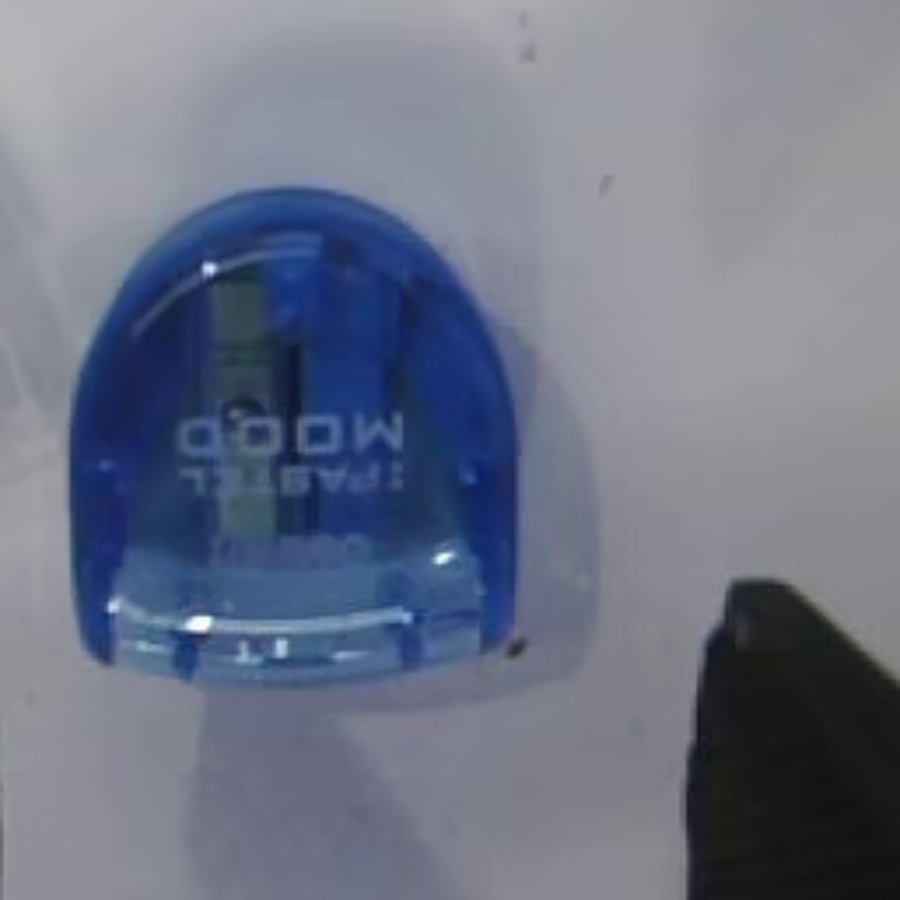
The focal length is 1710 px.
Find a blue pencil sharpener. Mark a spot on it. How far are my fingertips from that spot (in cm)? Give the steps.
Where the fingertips would meet: pixel (336, 637), depth ≈ 12.1 cm
Blue pencil sharpener: pixel (295, 421), depth ≈ 13.3 cm
Ahead = object depth - fingertip depth = 13.3 - 12.1 = 1.2 cm
Right of the fingertips ≈ -0.3 cm
Down from the fingertips ≈ -1.4 cm
Straight-line distance = √(ahead² + right² + down²) = √(1.2² + (-0.3)² + (-1.4)²) = 1.9 cm
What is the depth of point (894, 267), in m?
0.15
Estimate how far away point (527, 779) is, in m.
0.16
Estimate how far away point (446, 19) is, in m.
0.15
